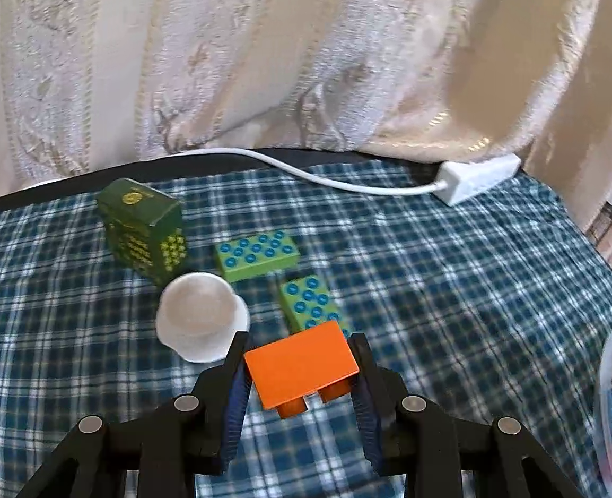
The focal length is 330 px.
Query: How far are point <428, 243> and point <363, 407> from each other? In meters, please. No need to be exact.
Result: It comes to 0.24m.
Query: How far are point <559, 257> and point <422, 117> from each other? In meters, please. No need to be exact.
Result: It comes to 0.25m.
Query: How far are point <115, 390> and point <45, 413> from each other? In meters, please. No need to be exact.
Result: It comes to 0.06m.
Query: What's the distance from my viewpoint to point <363, 407>? In meters, please. No need to be exact.
Result: Close to 0.09m.
Query: From this vantage point, how far off is point <559, 257>? In meters, please. No need to be exact.
Result: Point <559, 257> sits about 0.32m away.
Query: Can you tell me whether point <45, 413> or point <510, 31> is closer to the camera?
Result: Point <45, 413> is in front.
Query: How far off is point <422, 117> from whoever took this picture? In meters, please. No need to be exact.
Result: 0.37m, roughly.
